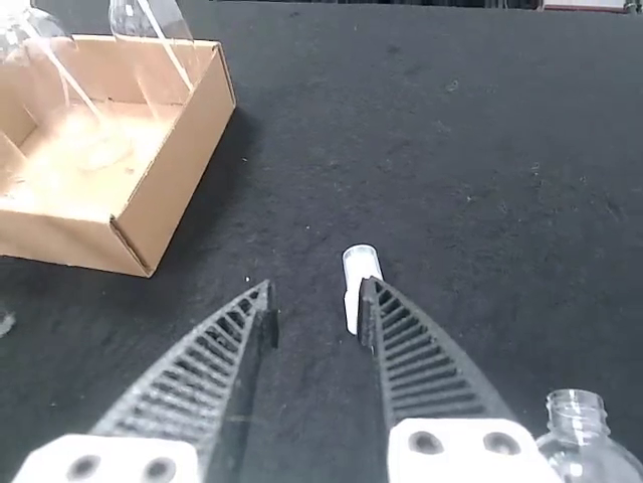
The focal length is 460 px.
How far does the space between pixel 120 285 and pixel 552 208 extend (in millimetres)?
240

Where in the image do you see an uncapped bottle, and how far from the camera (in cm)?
(575, 411), 16.3 cm

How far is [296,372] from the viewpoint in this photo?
8.32 inches

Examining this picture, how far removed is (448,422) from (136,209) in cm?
19.1

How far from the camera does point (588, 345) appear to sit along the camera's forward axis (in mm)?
205

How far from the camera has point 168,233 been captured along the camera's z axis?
0.261 m

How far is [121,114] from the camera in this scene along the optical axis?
1.114 feet

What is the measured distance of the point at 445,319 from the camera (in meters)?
0.219

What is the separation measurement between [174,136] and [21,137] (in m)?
0.154

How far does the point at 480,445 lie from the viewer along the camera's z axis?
0.254ft

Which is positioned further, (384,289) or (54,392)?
(54,392)

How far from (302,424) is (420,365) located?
0.117 metres

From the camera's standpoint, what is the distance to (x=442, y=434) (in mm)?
79

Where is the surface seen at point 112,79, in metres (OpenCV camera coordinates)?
(-0.147, -0.113, 0.331)

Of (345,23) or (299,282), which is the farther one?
(345,23)

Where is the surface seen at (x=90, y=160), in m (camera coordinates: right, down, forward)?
(-0.154, -0.052, 0.313)

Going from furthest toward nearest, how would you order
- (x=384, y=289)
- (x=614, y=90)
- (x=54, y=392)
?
1. (x=614, y=90)
2. (x=54, y=392)
3. (x=384, y=289)

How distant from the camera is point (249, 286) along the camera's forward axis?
0.241m
